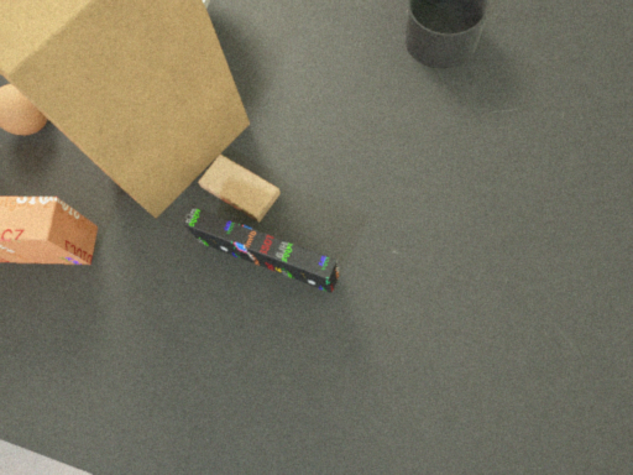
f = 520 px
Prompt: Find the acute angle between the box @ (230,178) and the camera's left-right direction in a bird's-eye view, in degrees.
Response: 34°

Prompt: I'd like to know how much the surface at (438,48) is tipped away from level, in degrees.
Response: 89°

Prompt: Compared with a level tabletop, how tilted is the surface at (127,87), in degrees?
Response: 90°

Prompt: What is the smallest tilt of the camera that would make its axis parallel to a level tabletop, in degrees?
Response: 71°

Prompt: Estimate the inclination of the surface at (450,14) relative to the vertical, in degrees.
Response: 90°

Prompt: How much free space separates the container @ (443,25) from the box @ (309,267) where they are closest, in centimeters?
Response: 18.7 centimeters

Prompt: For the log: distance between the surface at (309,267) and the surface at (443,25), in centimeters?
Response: 23.7 centimeters

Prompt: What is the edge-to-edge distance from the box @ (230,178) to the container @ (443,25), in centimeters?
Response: 15.7 centimeters

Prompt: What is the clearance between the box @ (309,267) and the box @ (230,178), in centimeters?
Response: 1.6 centimeters

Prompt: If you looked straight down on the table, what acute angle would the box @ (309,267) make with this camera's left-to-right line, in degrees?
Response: 22°

